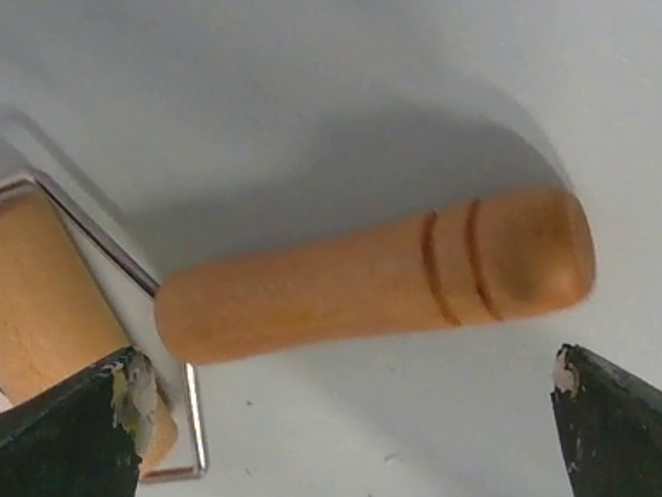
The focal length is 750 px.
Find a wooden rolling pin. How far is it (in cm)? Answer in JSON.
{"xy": [473, 263], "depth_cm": 16.4}
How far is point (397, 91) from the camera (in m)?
0.175
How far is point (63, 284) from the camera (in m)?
0.220
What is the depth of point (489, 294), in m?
0.164
